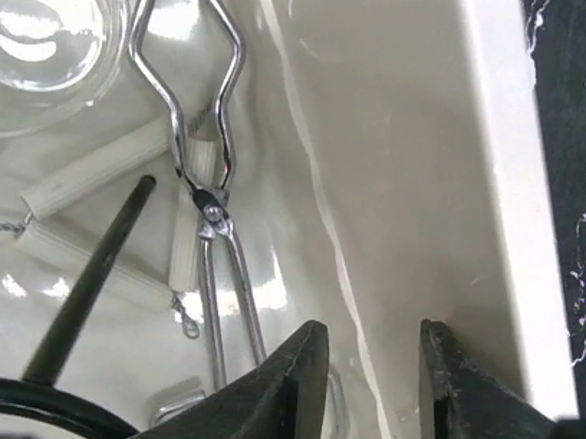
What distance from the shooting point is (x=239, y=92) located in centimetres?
21.9

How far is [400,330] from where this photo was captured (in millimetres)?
174

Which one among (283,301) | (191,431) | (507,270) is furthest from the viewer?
(283,301)

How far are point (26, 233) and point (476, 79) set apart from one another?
17.4 centimetres

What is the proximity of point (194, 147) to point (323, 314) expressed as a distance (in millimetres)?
77

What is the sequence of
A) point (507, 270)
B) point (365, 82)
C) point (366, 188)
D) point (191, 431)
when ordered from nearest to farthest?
point (191, 431) → point (507, 270) → point (365, 82) → point (366, 188)

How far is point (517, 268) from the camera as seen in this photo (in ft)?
0.343

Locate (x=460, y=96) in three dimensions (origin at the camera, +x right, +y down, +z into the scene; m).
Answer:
(0.028, -0.021, 0.103)

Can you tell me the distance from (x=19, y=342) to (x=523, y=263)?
18.7 cm

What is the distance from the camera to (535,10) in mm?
250

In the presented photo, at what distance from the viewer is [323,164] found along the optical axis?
192 mm

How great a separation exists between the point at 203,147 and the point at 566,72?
158mm

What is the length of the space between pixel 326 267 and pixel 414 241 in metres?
0.082

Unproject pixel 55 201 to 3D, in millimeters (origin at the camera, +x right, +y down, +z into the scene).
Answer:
(-77, -5, 222)

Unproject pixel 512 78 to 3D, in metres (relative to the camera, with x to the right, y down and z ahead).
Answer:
(0.035, -0.023, 0.098)

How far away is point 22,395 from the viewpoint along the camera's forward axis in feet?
0.369

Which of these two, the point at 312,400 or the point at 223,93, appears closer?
the point at 312,400

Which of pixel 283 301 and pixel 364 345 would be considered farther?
pixel 283 301

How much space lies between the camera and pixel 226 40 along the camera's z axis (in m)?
0.213

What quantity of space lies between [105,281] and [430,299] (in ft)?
0.430

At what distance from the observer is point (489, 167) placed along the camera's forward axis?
0.101 m

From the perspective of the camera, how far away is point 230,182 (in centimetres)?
22.8
